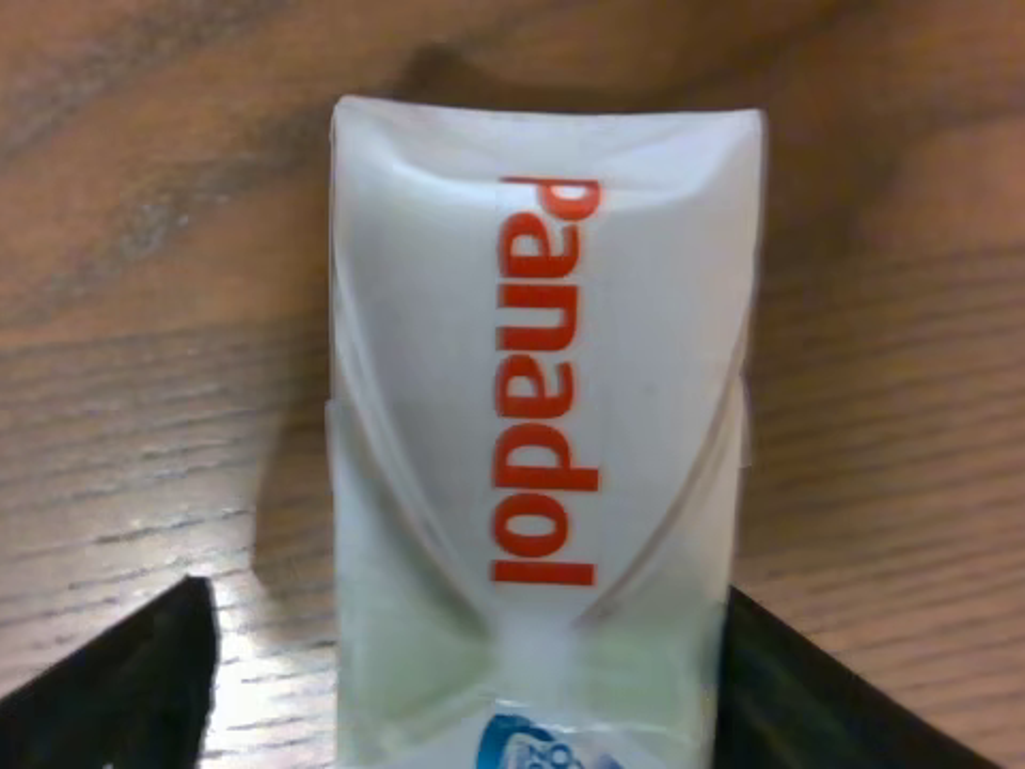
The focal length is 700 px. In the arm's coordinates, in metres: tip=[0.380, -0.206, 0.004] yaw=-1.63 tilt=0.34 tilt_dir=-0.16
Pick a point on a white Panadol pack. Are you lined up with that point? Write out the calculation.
White Panadol pack: pixel (526, 321)
Where the gripper would land: (453, 635)
Error right in the picture ≈ 0.007 m
Error up in the picture ≈ 0.044 m
Picture right, in the arm's axes = (cos(yaw), sin(yaw)) = (cos(-1.63), sin(-1.63)) = (-0.059, -0.998)
Picture up, in the arm's axes = (-sin(yaw), cos(yaw)) = (0.998, -0.059)
Move = error right * picture right + error up * picture up = 0.007 * (-0.059, -0.998) + 0.044 * (0.998, -0.059) = (0.043, -0.010) m
Goal = tip + move = (0.380, -0.206) + (0.043, -0.010) = (0.423, -0.216) m
Distance to move = sqrt(0.043^2 + (-0.010)^2) = 0.044 m
Lined up (within 0.02 m)? 0.044 >= 0.02, so no
